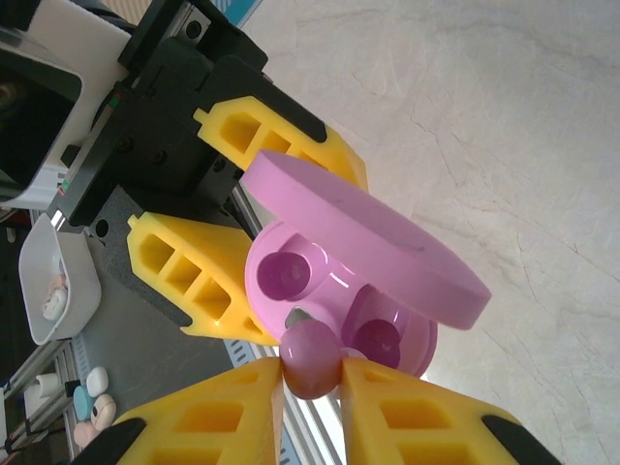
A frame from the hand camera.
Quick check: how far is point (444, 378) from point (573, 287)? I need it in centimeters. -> 13.6
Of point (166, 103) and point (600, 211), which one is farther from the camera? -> point (600, 211)
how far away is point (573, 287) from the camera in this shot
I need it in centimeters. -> 30.6
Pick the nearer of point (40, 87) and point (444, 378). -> point (40, 87)
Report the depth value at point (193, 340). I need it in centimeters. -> 55.2
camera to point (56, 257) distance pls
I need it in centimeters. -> 80.3
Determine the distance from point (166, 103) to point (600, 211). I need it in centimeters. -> 33.7
